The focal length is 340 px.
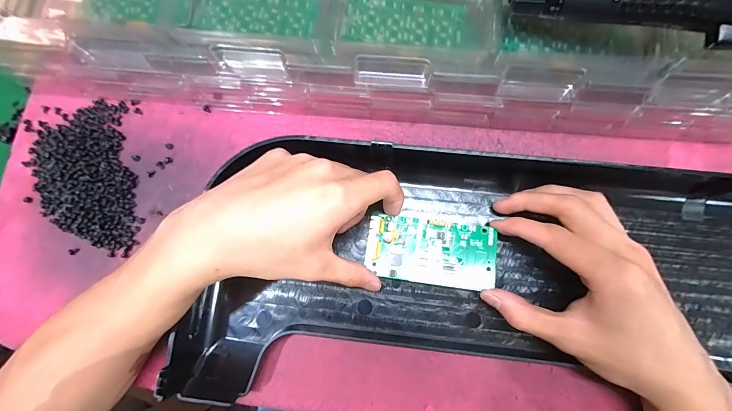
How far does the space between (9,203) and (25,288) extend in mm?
74

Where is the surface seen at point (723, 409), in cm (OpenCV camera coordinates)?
(20.1, 11.5, 19.2)

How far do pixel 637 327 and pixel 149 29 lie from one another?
38.1 centimetres

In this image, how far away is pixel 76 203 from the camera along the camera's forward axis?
27.6cm

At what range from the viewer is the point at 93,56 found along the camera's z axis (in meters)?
0.253

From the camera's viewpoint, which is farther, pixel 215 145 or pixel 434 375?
pixel 215 145

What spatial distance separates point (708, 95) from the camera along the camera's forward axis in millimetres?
233

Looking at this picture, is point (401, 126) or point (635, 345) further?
point (401, 126)

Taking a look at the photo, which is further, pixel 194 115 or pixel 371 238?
pixel 194 115

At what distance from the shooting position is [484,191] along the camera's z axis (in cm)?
27.0

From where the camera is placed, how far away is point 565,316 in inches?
8.45

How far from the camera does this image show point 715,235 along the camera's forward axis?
0.258 metres

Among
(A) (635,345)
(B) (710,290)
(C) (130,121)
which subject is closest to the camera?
(A) (635,345)

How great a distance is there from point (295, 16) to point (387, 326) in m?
0.254

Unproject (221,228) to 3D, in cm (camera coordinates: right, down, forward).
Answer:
(-8.1, 1.3, 19.2)

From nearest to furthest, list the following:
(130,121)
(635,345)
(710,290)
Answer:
(635,345), (710,290), (130,121)

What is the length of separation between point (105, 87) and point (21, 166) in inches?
3.80

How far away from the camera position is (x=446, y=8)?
0.272 metres

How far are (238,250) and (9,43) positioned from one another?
260mm

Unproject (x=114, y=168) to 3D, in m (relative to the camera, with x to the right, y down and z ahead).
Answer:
(-0.211, -0.031, 0.287)

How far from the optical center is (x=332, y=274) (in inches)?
9.02

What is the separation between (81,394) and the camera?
220mm

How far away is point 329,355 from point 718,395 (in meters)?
0.237
